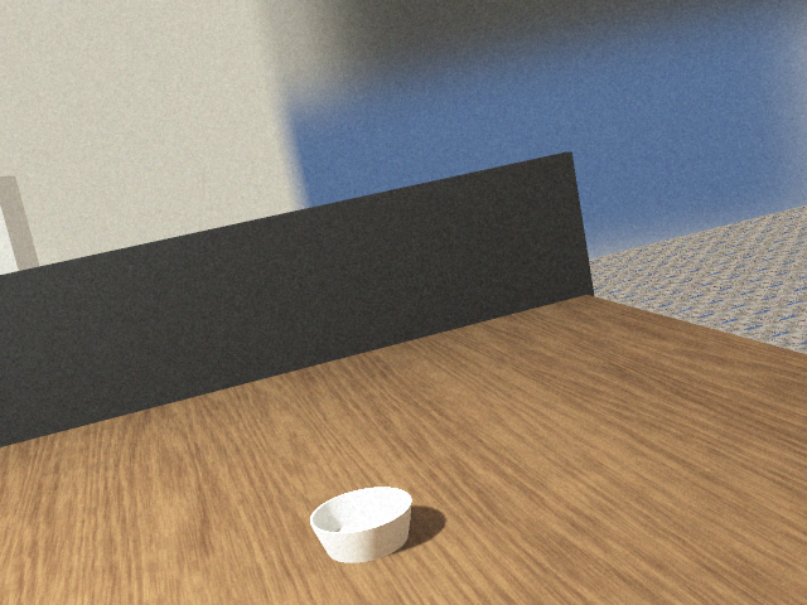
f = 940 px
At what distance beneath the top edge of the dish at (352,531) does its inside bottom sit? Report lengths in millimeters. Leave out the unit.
23
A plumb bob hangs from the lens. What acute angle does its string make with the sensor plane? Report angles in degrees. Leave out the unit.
11
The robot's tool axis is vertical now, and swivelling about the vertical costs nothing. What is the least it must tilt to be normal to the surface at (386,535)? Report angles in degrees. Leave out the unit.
74
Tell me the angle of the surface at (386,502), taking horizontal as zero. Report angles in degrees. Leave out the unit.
74
